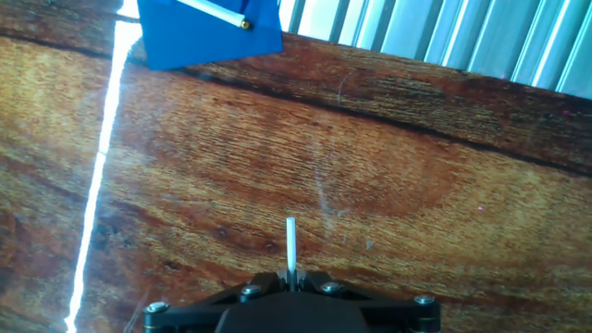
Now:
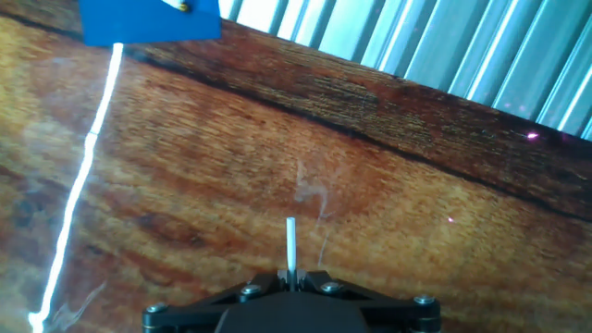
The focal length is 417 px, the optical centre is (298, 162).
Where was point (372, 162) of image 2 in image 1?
[442, 155]
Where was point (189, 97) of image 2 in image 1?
[255, 110]
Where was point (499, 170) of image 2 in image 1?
[569, 152]
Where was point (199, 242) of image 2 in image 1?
[275, 249]
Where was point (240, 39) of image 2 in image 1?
[303, 49]
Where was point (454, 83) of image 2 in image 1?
[518, 72]
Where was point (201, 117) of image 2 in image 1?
[268, 129]
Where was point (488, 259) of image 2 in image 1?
[564, 239]
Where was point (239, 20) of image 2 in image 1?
[299, 32]
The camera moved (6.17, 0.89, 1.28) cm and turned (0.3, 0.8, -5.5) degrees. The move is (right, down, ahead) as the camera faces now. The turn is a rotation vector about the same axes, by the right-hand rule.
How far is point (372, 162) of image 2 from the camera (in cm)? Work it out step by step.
Match in image 1: (442, 155)
Lens distortion: small
Without the rotation = (442, 155) rotated by (-0.3, -0.8, 5.5) degrees = (435, 171)
Parallax in x = 435 - 372 = 63 px
Pixels from centre = 435 - 298 = 137 px
Depth = (focal length * move right - pixels from centre * move ahead) / parallax = (417 * 6.17 - 137 * 1.28) / 63 = (2572.89 - 175.36) / 63 = 2397.53 / 63 = 38.1 cm
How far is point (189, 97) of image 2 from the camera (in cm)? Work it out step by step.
Match in image 1: (255, 110)
Lens distortion: small
Without the rotation = (255, 110) rotated by (-0.3, -0.8, 5.5) degrees = (254, 108)
Parallax in x = 254 - 189 = 65 px
Pixels from centre = 254 - 298 = -44 px
Depth = (focal length * move right - pixels from centre * move ahead) / parallax = (417 * 6.17 - (-44) * 1.28) / 65 = (2572.89 - (-56.32)) / 65 = 2629.21 / 65 = 40.4 cm
